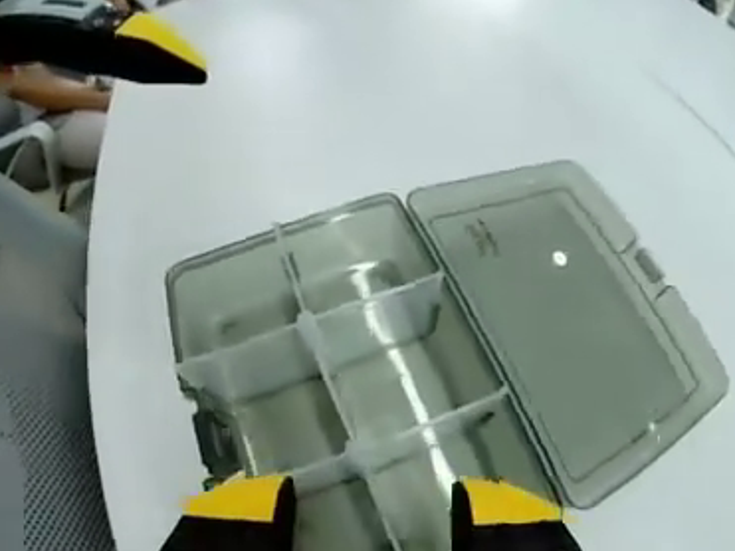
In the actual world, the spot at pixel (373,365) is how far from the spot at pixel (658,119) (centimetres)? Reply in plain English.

Best guess: 34.7 cm.

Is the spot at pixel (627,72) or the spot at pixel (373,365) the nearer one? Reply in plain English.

Closer: the spot at pixel (373,365)

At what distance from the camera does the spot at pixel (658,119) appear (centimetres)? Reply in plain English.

30.4 cm.

